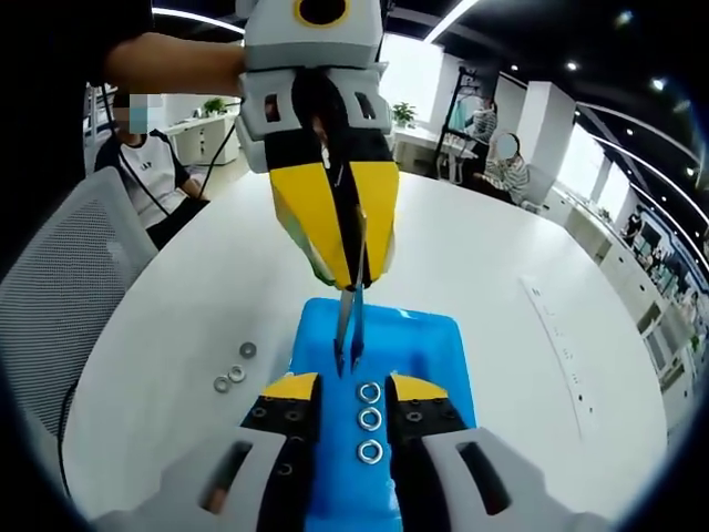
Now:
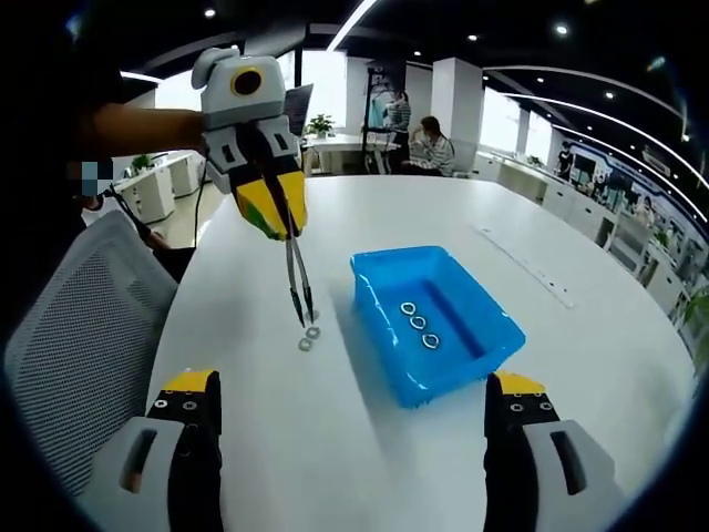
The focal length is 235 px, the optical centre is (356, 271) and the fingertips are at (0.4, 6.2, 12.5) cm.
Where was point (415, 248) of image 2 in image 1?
[426, 315]
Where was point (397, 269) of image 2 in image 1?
[392, 333]
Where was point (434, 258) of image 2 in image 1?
[440, 332]
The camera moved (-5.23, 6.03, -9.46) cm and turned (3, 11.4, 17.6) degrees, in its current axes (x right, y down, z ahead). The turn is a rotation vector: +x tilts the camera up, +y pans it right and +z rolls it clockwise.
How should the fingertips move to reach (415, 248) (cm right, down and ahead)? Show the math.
Match in image 1: (426, 315)
Lens distortion: small
Corrected for the turn = (426, 315) rotated by (-3, -11.4, -17.6) degrees = (390, 310)
Shift in y = 310 - 248 = 62 px
Pixels from centre = 310 - 271 = 39 px
Depth = (focal length * move down - pixels from centre * move ahead) / shift = (235 * 6.03 - 39 * (-9.46)) / 62 = (1417.05 - (-368.94)) / 62 = 1785.99 / 62 = 28.8 cm
Right of the camera: about 7.6 cm
Down from the camera: about -2.8 cm
From the fingertips = (right, down, depth) - fingertips = (7.6, -2.8, 28.8) - (0.4, 6.2, 12.5) = (7.2, -9.0, 16.3) cm
Between the fingers? no
